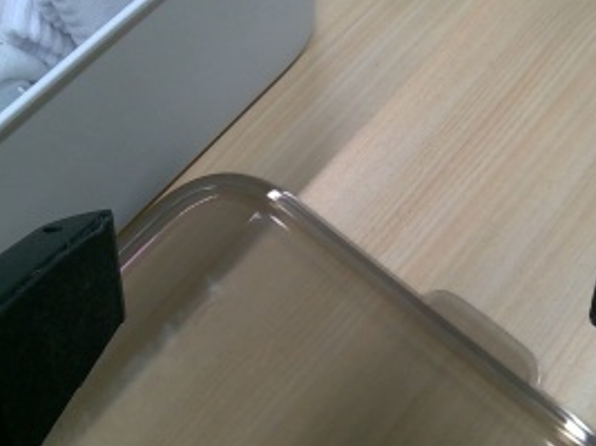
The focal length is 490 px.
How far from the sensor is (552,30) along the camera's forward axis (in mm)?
202

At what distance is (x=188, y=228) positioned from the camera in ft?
0.608

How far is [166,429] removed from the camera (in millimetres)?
158

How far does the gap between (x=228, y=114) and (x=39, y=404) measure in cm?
14.3

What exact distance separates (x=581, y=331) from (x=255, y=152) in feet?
0.440

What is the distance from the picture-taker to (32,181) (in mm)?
133

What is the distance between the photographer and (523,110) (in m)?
0.189

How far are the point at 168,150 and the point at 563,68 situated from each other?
161 millimetres

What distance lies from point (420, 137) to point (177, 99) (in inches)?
3.65

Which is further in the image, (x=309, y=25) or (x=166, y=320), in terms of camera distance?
(x=309, y=25)

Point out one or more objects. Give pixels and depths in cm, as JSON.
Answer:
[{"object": "box wall", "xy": [128, 105], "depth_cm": 14.4}]

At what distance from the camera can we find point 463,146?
0.186 m

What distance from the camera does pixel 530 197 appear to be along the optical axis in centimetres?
17.4

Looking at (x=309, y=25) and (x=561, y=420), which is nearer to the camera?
(x=561, y=420)

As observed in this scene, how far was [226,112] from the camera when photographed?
0.624 ft

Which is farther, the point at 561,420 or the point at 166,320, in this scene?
the point at 166,320

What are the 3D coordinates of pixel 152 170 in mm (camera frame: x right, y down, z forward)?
(-51, -19, 175)

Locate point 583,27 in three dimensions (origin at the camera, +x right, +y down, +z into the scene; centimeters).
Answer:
(12.2, -8.4, 20.1)
